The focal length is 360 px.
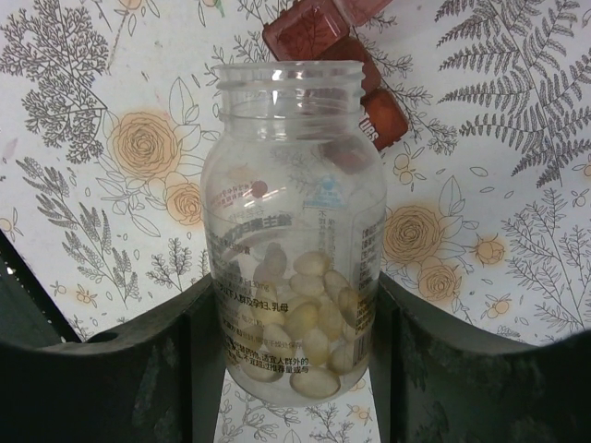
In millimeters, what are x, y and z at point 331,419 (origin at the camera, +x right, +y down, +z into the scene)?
(25, 150, 277)

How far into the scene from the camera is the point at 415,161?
0.724 ft

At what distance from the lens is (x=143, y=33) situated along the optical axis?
0.639 feet

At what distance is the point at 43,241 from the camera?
22.7 centimetres

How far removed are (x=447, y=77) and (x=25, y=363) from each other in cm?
22.7

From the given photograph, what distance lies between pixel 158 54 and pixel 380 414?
0.668 feet

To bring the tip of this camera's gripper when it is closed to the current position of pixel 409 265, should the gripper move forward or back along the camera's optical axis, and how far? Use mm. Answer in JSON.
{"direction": "forward", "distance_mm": 92}

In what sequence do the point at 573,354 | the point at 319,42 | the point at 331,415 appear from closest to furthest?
1. the point at 573,354
2. the point at 319,42
3. the point at 331,415

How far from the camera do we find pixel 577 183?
0.228 meters

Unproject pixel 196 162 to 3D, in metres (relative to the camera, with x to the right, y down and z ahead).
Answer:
(-0.062, -0.037, 0.216)

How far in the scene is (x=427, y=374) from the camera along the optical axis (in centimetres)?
6.9

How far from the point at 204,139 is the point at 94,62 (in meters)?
0.072

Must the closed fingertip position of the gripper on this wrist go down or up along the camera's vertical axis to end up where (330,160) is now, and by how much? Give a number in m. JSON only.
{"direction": "up", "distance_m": 0.034}

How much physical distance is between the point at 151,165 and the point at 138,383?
0.584 ft

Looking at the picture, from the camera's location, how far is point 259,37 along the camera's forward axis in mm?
197

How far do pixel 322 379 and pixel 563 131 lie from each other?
219 millimetres

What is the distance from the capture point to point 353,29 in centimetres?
19.7

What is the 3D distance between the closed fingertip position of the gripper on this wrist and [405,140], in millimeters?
117

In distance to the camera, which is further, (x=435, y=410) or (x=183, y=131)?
(x=183, y=131)

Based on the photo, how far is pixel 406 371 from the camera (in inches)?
3.24

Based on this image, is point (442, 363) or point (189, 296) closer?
point (442, 363)

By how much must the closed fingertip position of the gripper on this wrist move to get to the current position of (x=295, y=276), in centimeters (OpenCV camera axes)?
(0.1, -0.7, -6.4)

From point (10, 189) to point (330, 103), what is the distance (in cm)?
22.8

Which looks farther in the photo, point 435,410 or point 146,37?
point 146,37

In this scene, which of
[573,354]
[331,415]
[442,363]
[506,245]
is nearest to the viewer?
[573,354]

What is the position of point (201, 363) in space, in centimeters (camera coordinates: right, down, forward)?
(-2.6, 3.7, 9.8)

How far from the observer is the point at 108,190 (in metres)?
0.219
